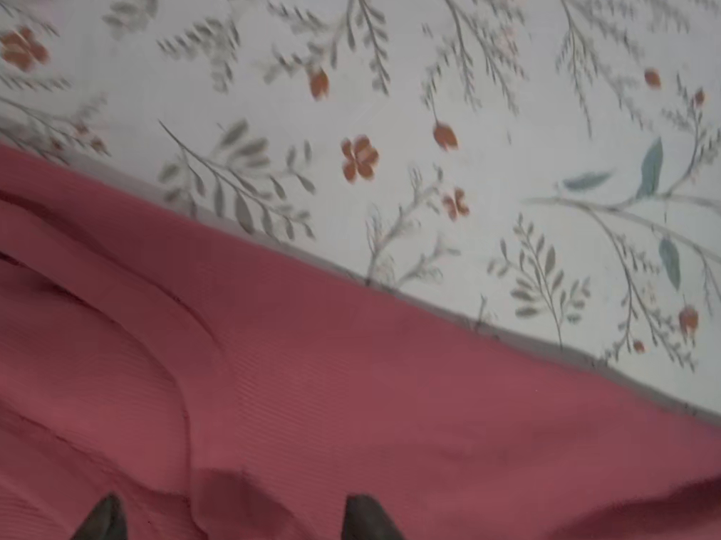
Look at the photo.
what depth is the pink cloth seen at (336,383) at
Report lengths in mm. Digits only. 188
Find which of point (132,292) and point (541,362) lies farther from the camera. point (541,362)
What's the length of the vector from the pink cloth seen at (336,383) to point (237,19), in mm? Digits only. 134
Tell me if point (449,353) is farther away than point (237,19). Reply YES or NO. YES.
Point (377,312) farther than point (13,277) by, in mm? Digits only. 60
